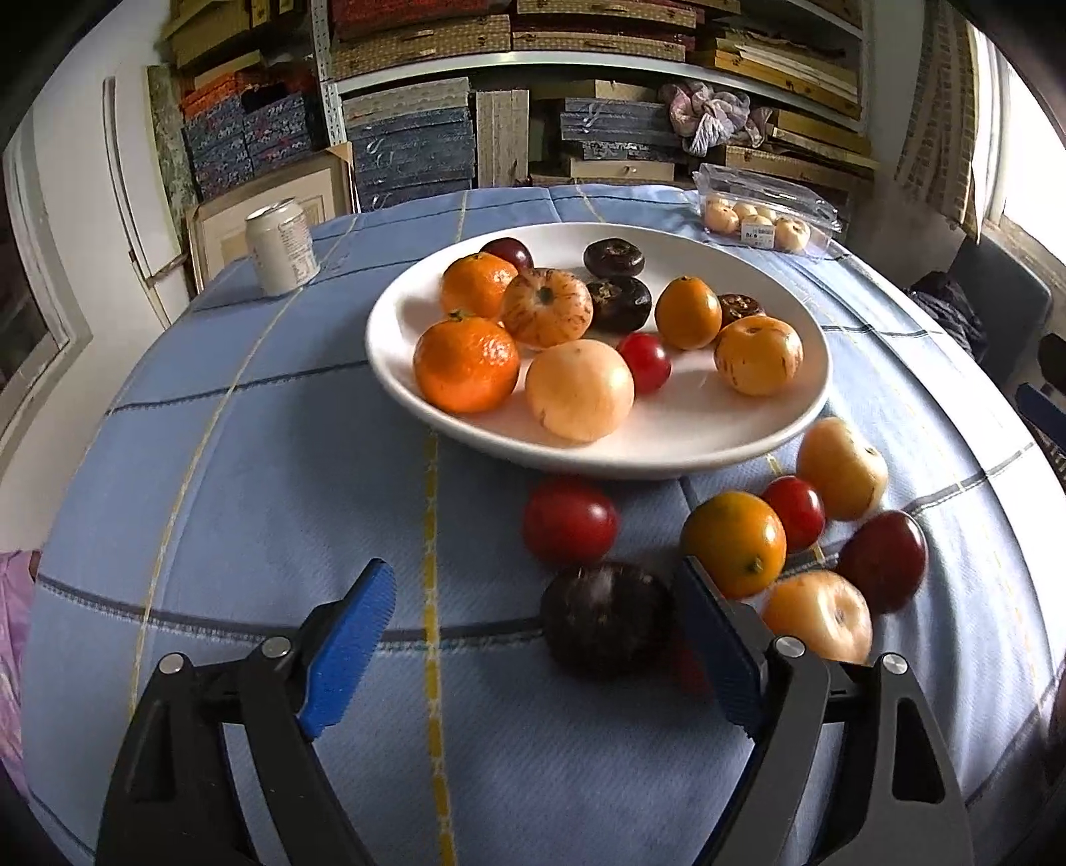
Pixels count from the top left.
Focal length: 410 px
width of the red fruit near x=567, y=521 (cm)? about 3.2 centimetres
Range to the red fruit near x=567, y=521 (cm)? about 13.0 centimetres
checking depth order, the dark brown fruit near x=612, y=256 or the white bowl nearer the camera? the white bowl
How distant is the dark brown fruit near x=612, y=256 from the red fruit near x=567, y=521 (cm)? about 21.4 centimetres
